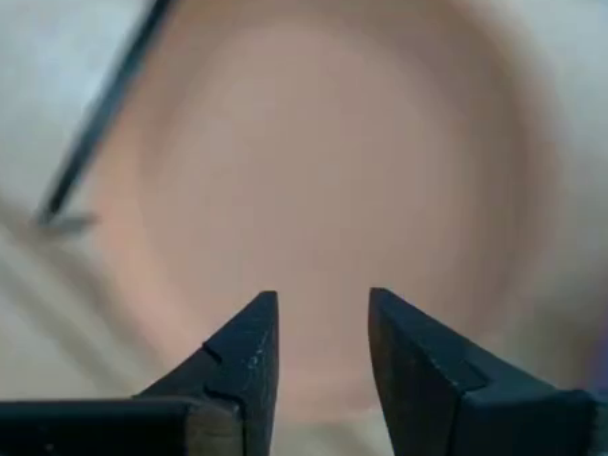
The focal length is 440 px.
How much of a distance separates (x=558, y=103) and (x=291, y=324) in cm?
24.6

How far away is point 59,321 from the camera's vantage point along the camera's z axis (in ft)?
1.36

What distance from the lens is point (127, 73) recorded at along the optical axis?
0.589 feet

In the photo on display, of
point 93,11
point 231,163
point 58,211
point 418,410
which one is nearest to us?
point 418,410

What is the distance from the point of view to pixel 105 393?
401 mm

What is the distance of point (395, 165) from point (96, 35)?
301mm

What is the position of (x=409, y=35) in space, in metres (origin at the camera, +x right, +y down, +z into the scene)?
(0.076, -0.140, 0.324)

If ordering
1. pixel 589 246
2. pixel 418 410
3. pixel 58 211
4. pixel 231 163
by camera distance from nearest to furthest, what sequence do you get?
pixel 418 410
pixel 58 211
pixel 589 246
pixel 231 163

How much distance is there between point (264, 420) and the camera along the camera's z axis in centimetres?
7.8

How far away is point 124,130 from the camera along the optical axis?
0.39m

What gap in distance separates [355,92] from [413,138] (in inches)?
2.22

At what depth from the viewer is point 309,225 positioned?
34.8cm

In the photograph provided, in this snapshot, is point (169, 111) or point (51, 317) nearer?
point (169, 111)

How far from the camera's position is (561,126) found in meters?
0.30

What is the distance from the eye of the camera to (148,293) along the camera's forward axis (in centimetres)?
38.7

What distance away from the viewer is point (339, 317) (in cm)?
34.2

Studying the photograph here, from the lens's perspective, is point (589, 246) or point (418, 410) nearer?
point (418, 410)

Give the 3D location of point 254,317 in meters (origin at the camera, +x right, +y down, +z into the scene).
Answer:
(-0.010, 0.018, 0.086)

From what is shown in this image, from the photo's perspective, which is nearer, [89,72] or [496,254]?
[496,254]

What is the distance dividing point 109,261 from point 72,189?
0.736 ft

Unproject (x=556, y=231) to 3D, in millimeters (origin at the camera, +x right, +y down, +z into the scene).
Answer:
(170, 2, 302)

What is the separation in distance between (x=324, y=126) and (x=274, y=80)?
0.06 meters

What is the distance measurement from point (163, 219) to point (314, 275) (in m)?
0.14
